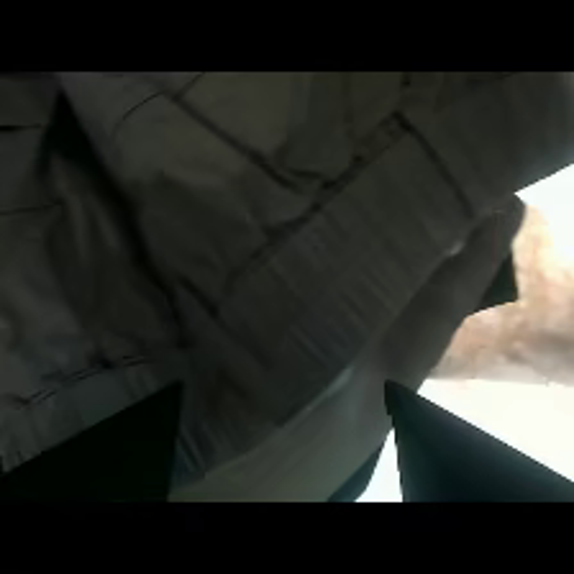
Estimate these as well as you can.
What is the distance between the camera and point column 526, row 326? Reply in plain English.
About 29.6 cm from the camera.
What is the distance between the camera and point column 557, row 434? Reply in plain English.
About 29.8 cm from the camera.
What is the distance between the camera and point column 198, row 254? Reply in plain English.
About 18.2 cm from the camera.
